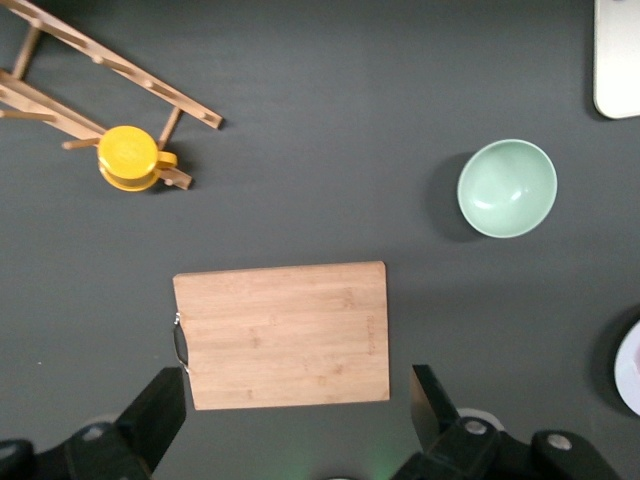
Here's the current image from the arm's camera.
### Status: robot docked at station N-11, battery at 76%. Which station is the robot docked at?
The robot is docked at station N-11.

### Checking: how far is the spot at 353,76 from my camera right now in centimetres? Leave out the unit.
55.0

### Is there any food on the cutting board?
No, the cutting board is empty.

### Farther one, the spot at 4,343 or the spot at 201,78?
spot at 4,343

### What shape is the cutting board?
The cutting board is rectangular.

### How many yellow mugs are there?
One yellow mug.

